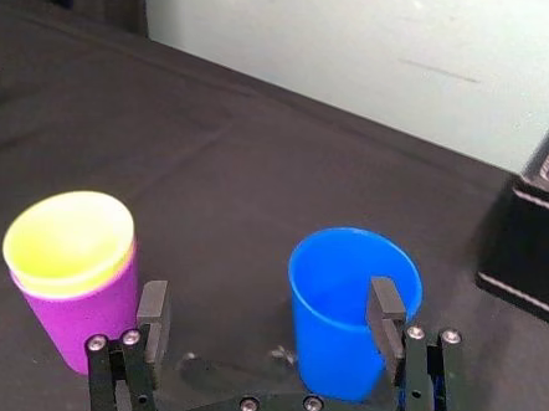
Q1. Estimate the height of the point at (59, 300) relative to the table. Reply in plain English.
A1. Measured up from the table, the point at (59, 300) is at 82 mm.

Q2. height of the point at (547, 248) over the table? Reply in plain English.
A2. Relative to the table, the height of the point at (547, 248) is 57 mm.

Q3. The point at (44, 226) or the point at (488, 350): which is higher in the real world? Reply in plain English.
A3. Of the point at (44, 226) and the point at (488, 350), the point at (44, 226) is higher.

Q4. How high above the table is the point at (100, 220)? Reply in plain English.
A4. Measured up from the table, the point at (100, 220) is at 82 mm.

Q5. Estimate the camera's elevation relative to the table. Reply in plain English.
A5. The camera is 273 mm above the table.

